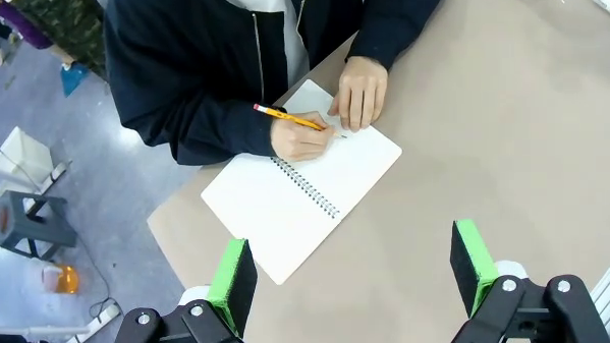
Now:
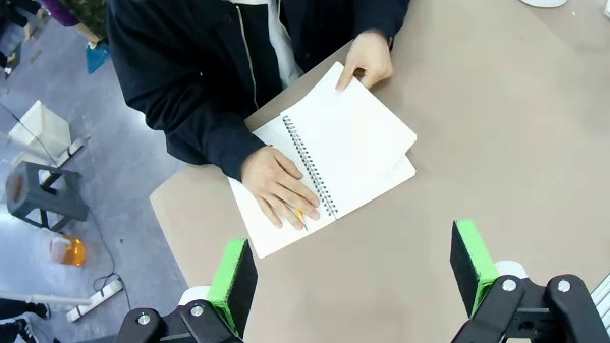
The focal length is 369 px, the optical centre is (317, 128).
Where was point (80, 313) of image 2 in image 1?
[79, 342]
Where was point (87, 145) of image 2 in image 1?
[69, 169]
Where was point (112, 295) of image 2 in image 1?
[109, 321]
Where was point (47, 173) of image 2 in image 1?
[31, 201]
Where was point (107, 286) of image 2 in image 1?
[104, 312]
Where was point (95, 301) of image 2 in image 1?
[93, 328]
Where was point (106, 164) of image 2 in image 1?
[91, 187]
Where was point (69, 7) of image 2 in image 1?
[42, 29]
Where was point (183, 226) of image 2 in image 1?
[185, 249]
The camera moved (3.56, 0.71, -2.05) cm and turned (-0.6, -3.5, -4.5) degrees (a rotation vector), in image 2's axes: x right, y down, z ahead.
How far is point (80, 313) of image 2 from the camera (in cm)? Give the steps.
In image 1: (79, 342)
Lens distortion: too large to triangulate
Estimated depth ≈ 148.8 cm
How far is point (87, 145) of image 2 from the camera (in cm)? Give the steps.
In image 1: (69, 169)
Lens distortion: too large to triangulate
Estimated depth ≈ 191.3 cm
